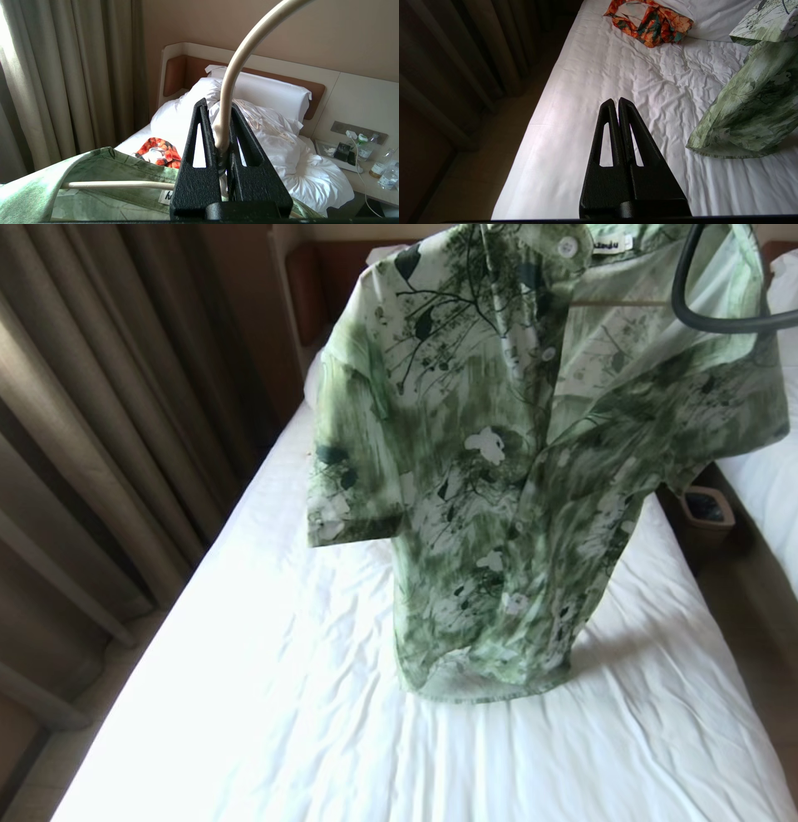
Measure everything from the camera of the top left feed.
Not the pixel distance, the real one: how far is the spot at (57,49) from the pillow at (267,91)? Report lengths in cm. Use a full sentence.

The estimated distance from the pillow at (267,91) to the spot at (57,49) is 145 centimetres.

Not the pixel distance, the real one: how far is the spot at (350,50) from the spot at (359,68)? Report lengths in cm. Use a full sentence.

The estimated distance from the spot at (359,68) to the spot at (350,50) is 14 centimetres.

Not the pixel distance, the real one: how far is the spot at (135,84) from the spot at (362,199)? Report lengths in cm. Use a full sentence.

The estimated distance from the spot at (362,199) to the spot at (135,84) is 210 centimetres.

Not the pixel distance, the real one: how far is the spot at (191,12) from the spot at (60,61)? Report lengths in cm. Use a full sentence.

The estimated distance from the spot at (60,61) to the spot at (191,12) is 106 centimetres.

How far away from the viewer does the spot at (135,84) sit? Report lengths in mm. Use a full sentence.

The spot at (135,84) has a depth from the camera of 2071 millimetres.

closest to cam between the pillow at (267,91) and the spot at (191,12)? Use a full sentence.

Of the pillow at (267,91) and the spot at (191,12), nearest the camera position is the pillow at (267,91).

